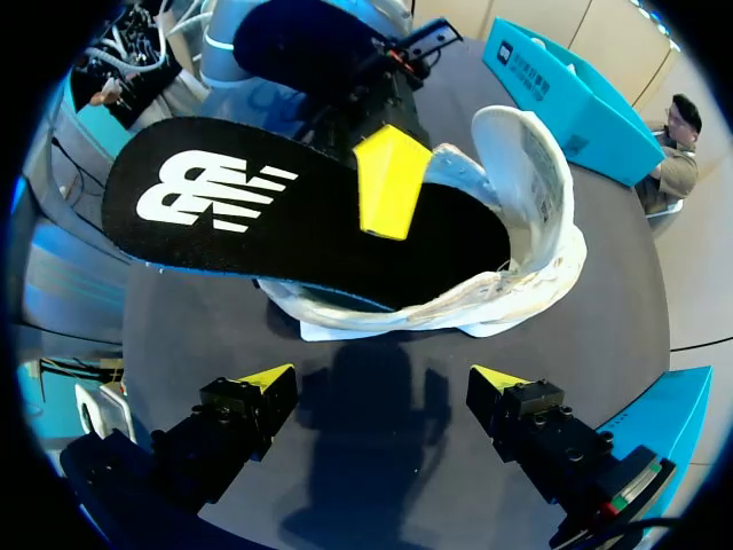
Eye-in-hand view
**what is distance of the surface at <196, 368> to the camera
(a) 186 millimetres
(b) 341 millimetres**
(a) 186 millimetres

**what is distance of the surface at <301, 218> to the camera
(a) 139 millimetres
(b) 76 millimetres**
(b) 76 millimetres

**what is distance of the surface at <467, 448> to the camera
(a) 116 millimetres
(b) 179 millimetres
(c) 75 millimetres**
(b) 179 millimetres

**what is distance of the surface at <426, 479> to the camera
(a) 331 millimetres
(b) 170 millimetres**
(b) 170 millimetres

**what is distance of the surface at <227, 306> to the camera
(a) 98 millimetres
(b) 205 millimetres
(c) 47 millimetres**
(b) 205 millimetres

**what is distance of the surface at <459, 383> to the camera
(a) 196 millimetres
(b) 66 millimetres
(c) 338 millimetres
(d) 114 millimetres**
(a) 196 millimetres

